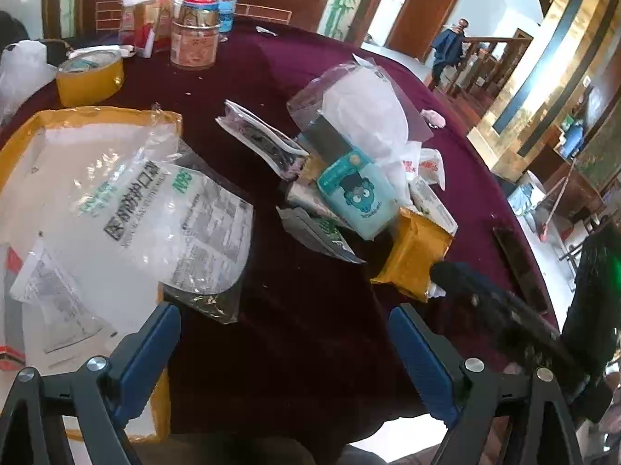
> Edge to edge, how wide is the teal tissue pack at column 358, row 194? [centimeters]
8.0 cm
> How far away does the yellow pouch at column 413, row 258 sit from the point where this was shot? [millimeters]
242 mm
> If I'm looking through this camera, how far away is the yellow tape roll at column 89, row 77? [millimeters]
276 mm
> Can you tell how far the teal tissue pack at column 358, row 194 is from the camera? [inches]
10.2 in
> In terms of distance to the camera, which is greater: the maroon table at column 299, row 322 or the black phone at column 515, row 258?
the black phone
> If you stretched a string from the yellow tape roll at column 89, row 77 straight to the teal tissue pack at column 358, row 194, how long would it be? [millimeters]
375 mm
